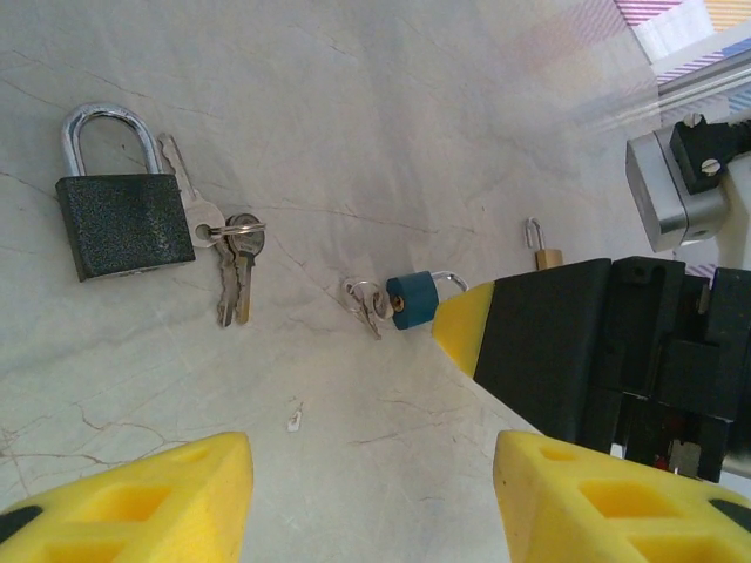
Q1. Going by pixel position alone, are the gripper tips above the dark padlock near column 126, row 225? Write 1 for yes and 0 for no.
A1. 0

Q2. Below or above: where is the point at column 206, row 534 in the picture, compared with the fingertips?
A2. below

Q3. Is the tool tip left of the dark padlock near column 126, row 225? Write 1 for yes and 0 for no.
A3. 0

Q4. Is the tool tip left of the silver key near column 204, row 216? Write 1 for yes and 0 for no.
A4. 0

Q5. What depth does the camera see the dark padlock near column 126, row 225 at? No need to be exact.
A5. approx. 13 cm

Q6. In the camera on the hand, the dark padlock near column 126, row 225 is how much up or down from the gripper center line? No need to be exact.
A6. 3 cm up

